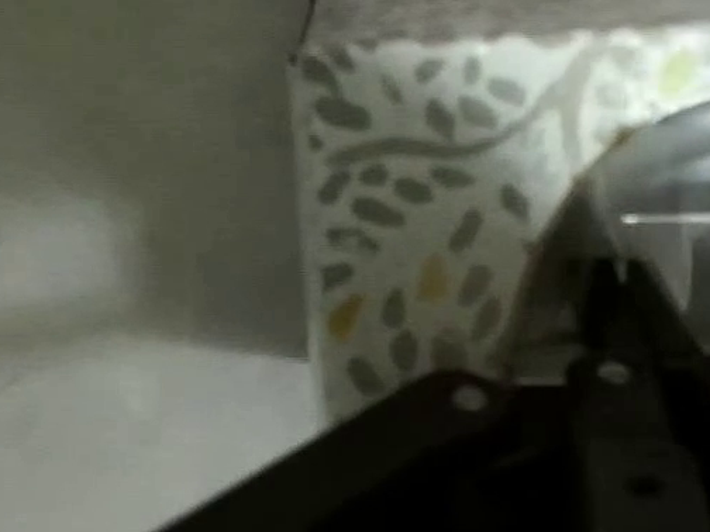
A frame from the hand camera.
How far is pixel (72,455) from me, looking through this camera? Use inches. 11.4 in.
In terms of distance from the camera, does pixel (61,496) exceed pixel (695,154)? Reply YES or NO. YES.
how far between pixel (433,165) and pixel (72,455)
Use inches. 7.7 in.
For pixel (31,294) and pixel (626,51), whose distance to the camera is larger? Pixel (31,294).
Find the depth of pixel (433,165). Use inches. 5.0 in.
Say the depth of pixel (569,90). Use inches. 4.8 in.
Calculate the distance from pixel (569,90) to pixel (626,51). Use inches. 0.3 in.
